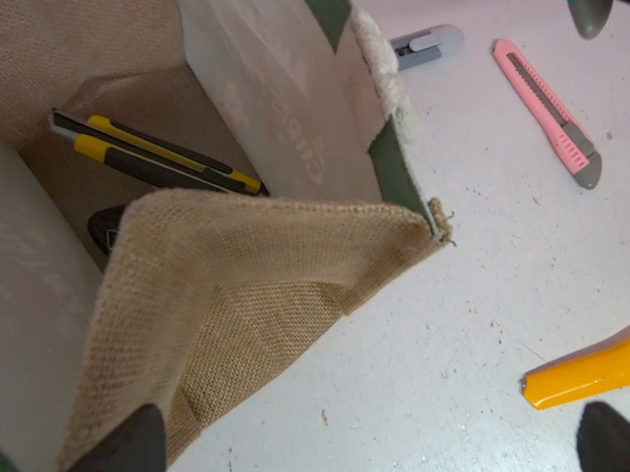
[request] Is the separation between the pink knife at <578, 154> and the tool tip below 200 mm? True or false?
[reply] False
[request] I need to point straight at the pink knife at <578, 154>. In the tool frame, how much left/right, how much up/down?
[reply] 190 mm to the right and 62 mm down
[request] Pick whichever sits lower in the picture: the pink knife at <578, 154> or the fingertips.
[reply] The fingertips
